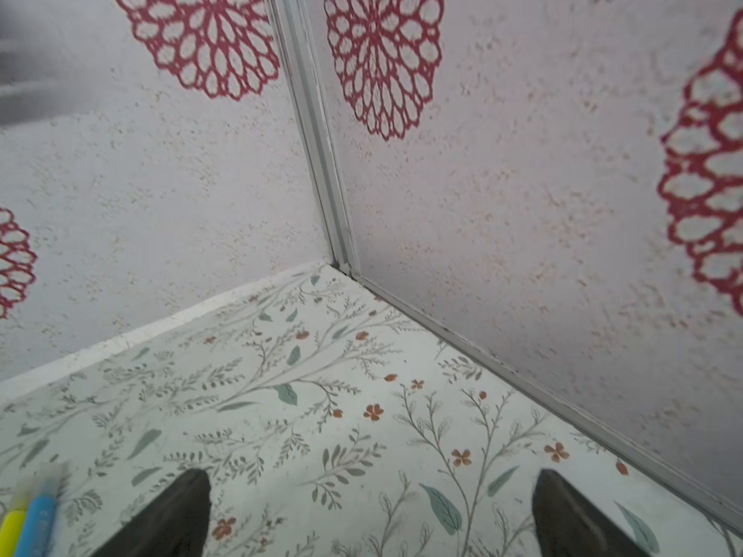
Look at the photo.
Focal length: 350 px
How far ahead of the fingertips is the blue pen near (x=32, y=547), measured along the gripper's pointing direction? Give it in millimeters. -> 79 millimeters.
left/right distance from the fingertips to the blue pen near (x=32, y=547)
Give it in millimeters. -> 228 millimeters left.
